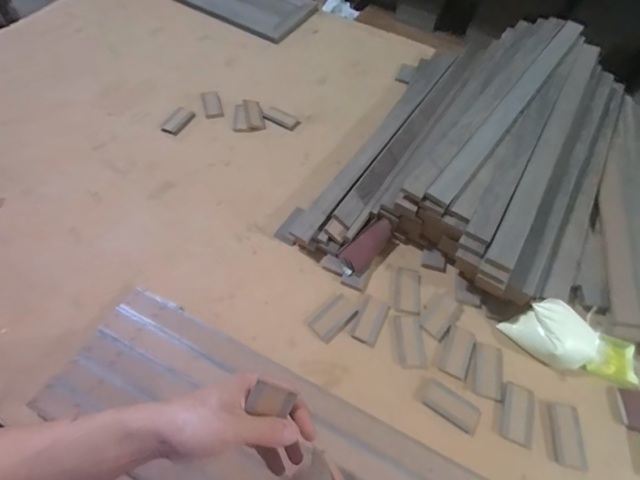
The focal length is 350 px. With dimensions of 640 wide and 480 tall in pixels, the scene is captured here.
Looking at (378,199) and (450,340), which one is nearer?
(450,340)

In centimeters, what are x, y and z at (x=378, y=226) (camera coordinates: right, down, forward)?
(10.7, -2.5, 63.8)

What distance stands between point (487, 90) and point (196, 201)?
0.640m

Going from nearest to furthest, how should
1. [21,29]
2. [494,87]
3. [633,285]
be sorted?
[633,285] → [494,87] → [21,29]

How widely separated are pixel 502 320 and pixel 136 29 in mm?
1144

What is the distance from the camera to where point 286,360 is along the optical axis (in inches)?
21.34

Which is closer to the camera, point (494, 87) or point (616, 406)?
point (616, 406)

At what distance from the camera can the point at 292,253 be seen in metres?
0.645

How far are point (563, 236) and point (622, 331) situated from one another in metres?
0.179

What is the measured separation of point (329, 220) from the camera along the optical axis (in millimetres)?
626

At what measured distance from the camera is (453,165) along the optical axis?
0.612 metres

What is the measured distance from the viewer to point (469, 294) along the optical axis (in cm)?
60.9

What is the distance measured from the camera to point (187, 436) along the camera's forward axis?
29.6cm

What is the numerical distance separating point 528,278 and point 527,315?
60 mm

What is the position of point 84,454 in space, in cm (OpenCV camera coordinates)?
(-20.1, 18.4, 29.7)

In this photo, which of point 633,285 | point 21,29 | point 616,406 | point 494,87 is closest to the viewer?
point 616,406

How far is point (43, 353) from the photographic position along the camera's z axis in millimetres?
528

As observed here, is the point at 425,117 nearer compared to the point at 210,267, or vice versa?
the point at 210,267

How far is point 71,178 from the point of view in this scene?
68.2 centimetres

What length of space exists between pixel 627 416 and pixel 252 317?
0.594 metres

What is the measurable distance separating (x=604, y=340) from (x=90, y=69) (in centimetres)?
135.1

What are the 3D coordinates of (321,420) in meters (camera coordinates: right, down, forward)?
(0.002, 0.243, 0.468)

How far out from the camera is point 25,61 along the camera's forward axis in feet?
2.998
